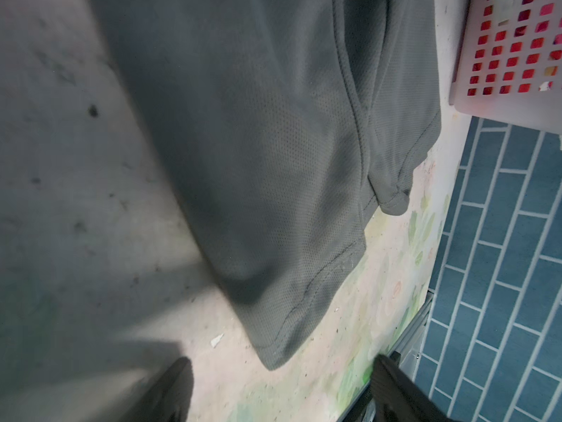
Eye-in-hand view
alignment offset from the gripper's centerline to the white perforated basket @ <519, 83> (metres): 0.226 to the right, 0.101 up
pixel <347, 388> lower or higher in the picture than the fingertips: lower
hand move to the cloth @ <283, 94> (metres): 0.002 to the right, 0.089 up, 0.040 forward
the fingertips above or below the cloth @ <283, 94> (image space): below
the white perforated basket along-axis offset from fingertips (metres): 0.191
